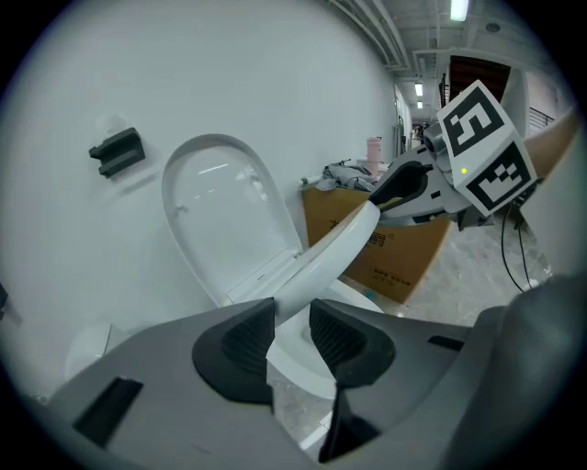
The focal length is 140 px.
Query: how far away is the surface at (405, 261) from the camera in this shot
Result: The depth is 0.585 m.
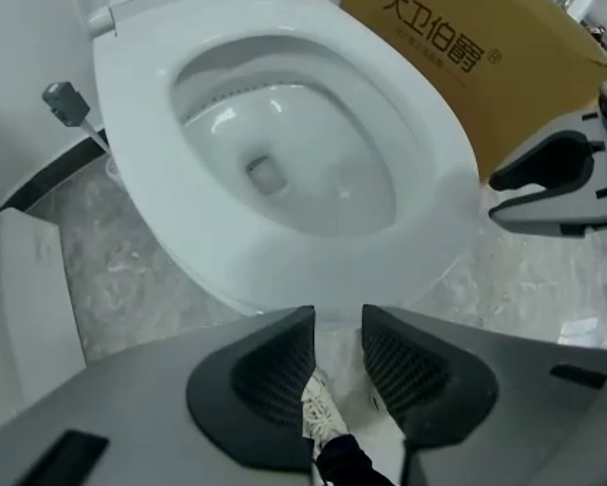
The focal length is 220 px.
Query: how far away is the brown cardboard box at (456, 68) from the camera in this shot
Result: The depth is 0.355 m.
